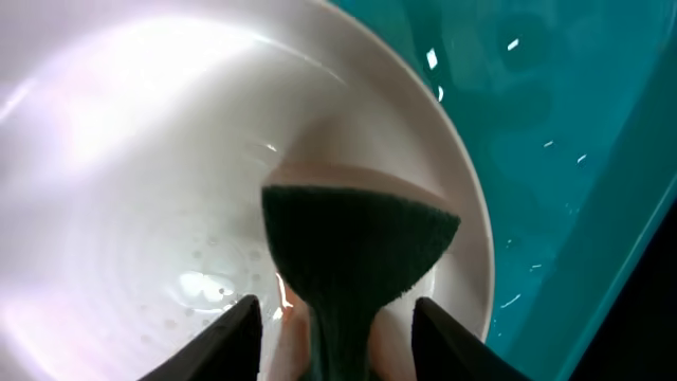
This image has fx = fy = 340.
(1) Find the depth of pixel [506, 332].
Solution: The depth is 13.0 centimeters.
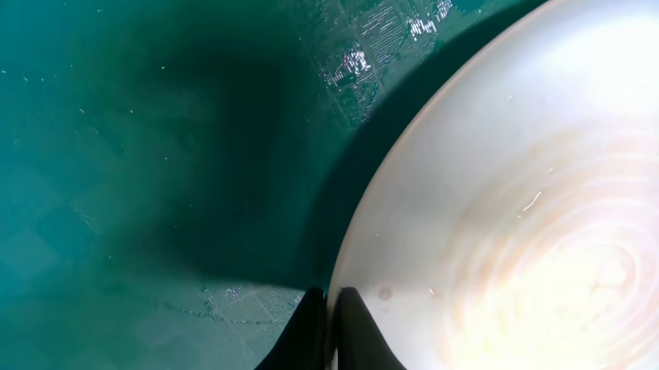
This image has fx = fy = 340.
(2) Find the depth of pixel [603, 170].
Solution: The depth is 9.9 centimeters.
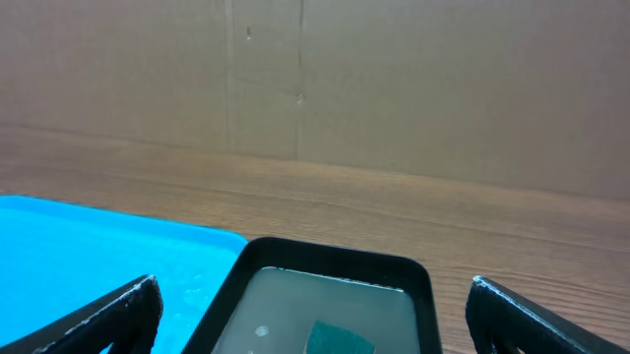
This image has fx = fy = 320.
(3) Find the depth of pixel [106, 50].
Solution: The depth is 64.9 centimeters.
